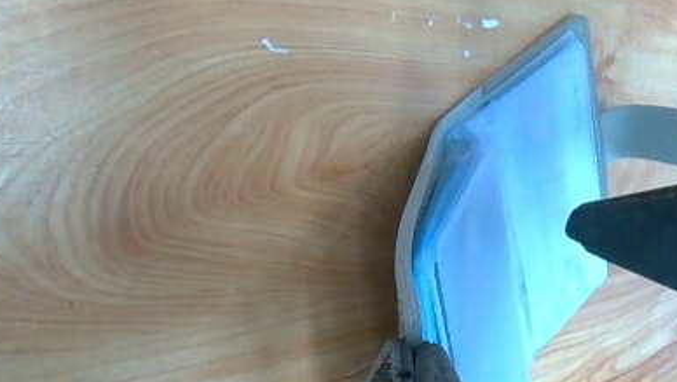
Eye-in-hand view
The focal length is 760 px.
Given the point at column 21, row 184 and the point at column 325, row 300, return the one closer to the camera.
point at column 21, row 184
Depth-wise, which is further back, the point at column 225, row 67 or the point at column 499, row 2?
point at column 499, row 2
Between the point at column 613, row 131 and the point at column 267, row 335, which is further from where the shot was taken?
point at column 613, row 131
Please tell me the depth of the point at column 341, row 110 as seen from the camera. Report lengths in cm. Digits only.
17.9
